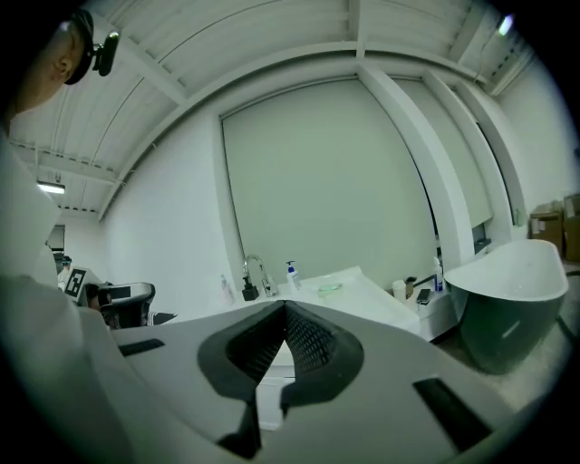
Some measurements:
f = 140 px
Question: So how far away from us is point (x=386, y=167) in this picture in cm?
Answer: 86.3 cm from the camera.

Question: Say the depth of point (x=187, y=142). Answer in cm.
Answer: Maybe 104.4 cm.

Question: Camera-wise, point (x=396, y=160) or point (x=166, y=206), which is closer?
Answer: Point (x=396, y=160) is the nearer one.

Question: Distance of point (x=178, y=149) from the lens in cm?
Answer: The depth is 106.8 cm.

